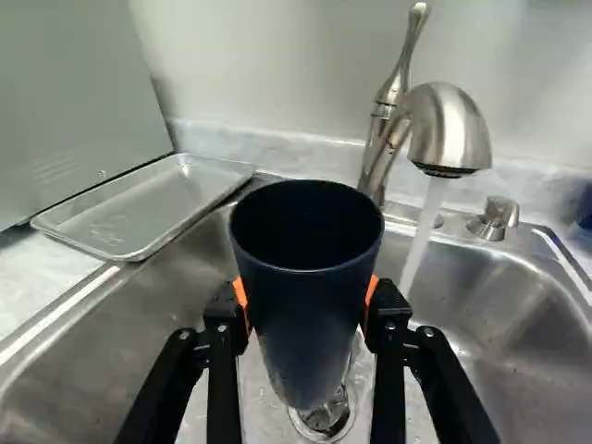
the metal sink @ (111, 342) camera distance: 27.1 centimeters
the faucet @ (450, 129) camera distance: 14.3 centimeters
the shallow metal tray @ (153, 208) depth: 39.8 centimeters
